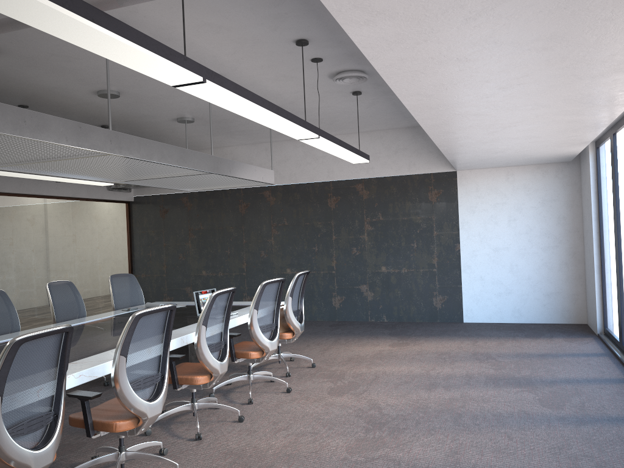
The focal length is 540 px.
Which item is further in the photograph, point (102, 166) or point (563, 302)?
point (563, 302)

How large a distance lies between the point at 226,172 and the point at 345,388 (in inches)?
107

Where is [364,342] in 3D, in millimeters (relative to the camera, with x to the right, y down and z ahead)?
(755, 1558, 7739)

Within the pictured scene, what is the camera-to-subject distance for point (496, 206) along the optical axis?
8845 millimetres

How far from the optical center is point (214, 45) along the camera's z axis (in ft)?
16.3

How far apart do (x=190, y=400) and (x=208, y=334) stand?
1.17 m

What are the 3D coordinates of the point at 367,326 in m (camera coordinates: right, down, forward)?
(0.93, 1.55, 9.03)

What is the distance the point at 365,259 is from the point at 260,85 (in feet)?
13.9

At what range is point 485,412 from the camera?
15.0ft

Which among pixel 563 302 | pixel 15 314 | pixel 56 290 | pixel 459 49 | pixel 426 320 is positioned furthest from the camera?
pixel 426 320

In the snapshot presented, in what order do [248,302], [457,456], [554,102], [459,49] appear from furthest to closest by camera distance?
[248,302]
[554,102]
[457,456]
[459,49]

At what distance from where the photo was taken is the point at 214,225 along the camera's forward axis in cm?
1058

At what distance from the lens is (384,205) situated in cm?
946

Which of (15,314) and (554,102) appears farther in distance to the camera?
(15,314)

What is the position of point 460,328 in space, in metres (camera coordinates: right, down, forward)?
(2.35, 1.49, 8.54)

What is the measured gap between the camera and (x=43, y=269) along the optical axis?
9.09 meters

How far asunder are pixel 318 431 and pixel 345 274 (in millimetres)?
5474

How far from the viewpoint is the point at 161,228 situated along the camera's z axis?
11.0 m

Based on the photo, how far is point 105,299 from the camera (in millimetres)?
10472

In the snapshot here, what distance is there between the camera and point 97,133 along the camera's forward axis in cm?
420

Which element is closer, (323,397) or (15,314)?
(323,397)

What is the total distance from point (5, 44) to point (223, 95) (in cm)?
268

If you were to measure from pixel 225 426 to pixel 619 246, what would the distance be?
4884 millimetres
